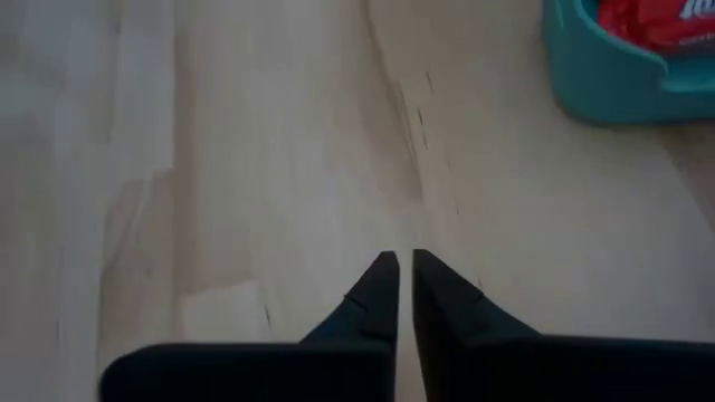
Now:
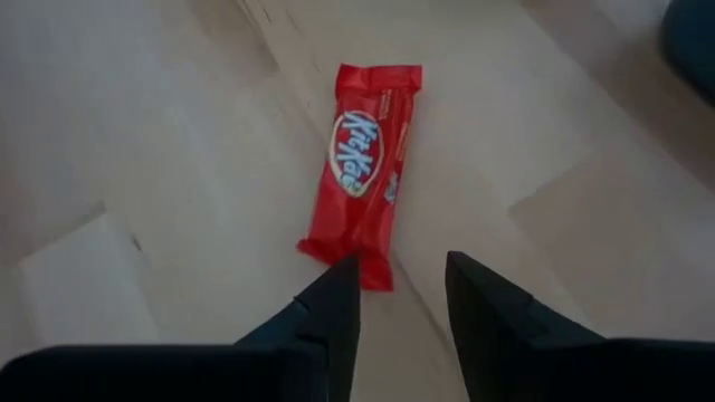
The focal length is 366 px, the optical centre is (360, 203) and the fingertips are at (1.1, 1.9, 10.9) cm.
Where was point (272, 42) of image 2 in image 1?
[423, 170]
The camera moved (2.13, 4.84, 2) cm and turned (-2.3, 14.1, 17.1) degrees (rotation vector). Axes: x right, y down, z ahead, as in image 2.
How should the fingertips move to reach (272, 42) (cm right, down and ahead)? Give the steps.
In image 1: (423, 170)
Lens distortion: small
Without the rotation = (423, 170) rotated by (2.3, -14.1, -17.1) degrees = (319, 152)
Disparity in y = 152 - 42 = 110 px
Pixels from centre = 152 - 203 = -51 px
Depth = (focal length * move down - pixels from centre * move ahead) / disparity = (366 * 4.84 - (-51) * 2) / 110 = (1771.44 - (-102)) / 110 = 1873.44 / 110 = 17.0 cm
Right of the camera = (x - centre x) * depth / focal length = (272 - 360) * 17.0 / 366 = -4.1 cm
Down from the camera = (y - centre y) * depth / focal length = (42 - 203) * 17.0 / 366 = -7.5 cm
Offset = (right, down, depth) - fingertips = (-4.1, -7.5, 17.0) - (1.1, 1.9, 10.9) = (-5.2, -9.4, 6.1) cm
Is that point where the fingertips would close? no
